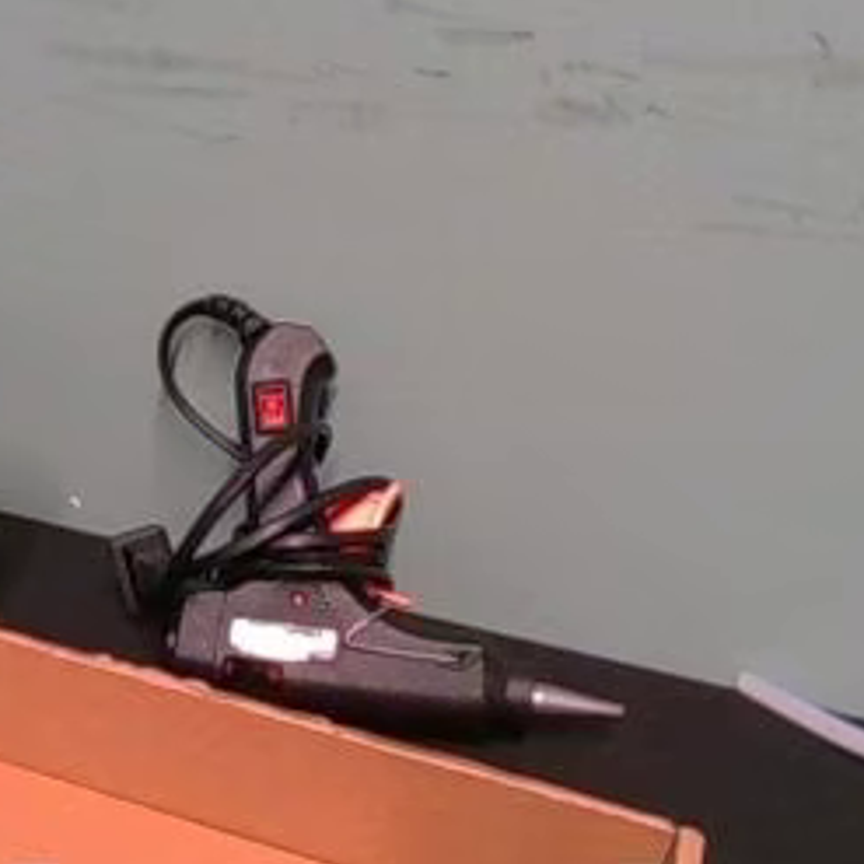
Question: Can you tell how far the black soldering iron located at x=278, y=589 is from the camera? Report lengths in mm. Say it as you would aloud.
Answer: Three hundred seventy-seven millimetres.

